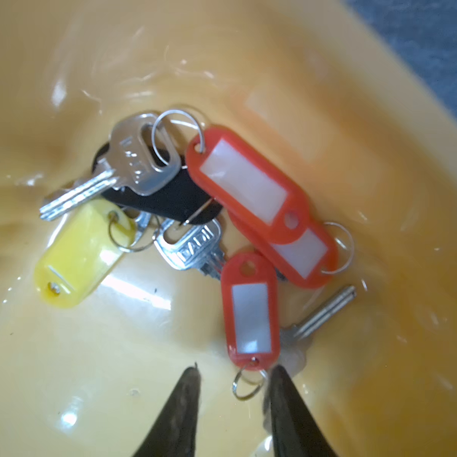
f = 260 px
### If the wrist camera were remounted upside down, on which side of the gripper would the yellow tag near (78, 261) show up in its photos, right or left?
right

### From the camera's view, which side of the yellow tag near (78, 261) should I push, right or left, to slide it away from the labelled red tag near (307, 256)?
right

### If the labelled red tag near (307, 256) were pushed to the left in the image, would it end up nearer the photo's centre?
yes

